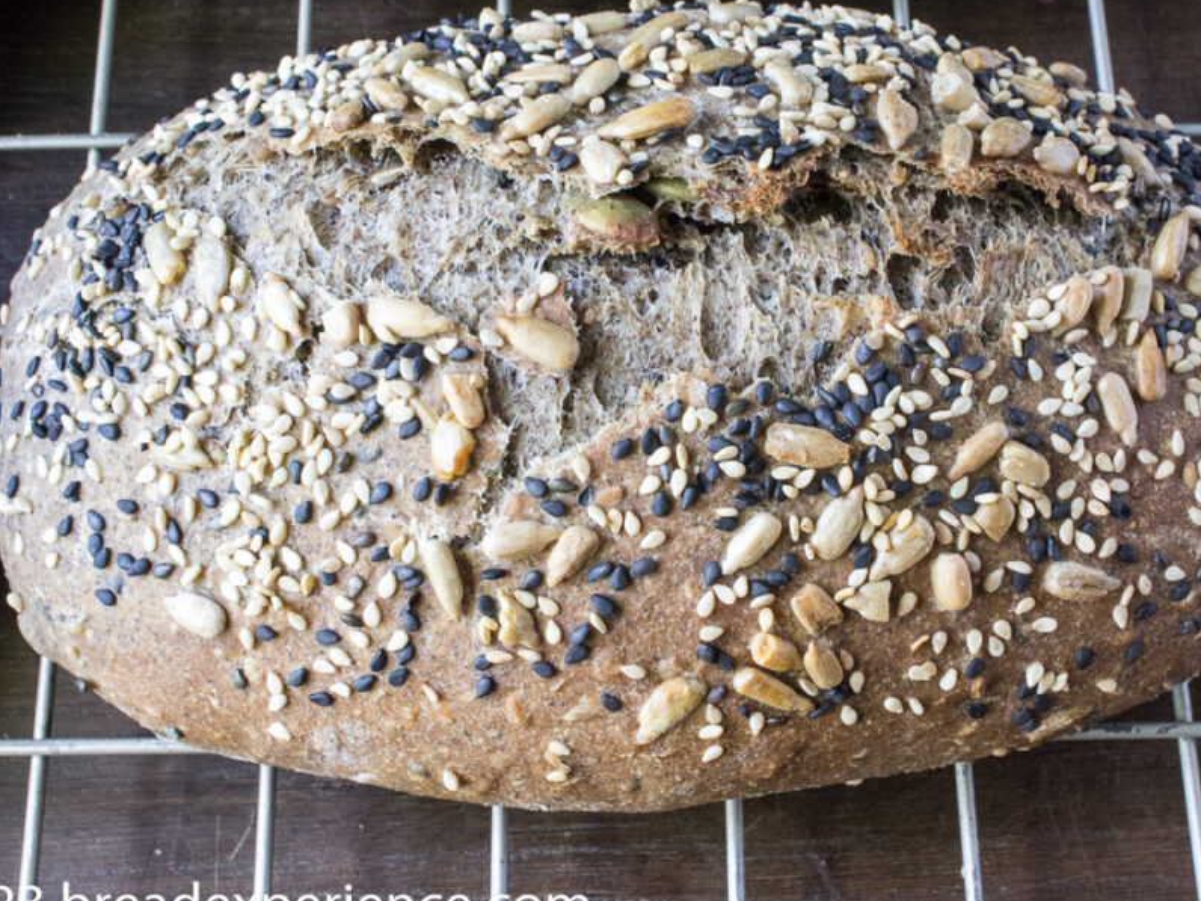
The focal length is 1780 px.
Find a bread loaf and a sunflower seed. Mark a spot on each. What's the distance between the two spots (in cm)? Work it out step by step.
Bread loaf: pixel (655, 405), depth ≈ 21.3 cm
Sunflower seed: pixel (651, 118), depth ≈ 21.8 cm
Offset across the image ≈ 3.5 cm
Depth offset = 21.8 − 21.3 = 0.5 cm
Distance = √(offset across the image² + depth offset²) = √(3.5² + 0.5²) = 3.5 cm
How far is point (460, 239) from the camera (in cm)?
21.8
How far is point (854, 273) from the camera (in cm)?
21.8
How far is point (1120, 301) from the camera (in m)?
0.219
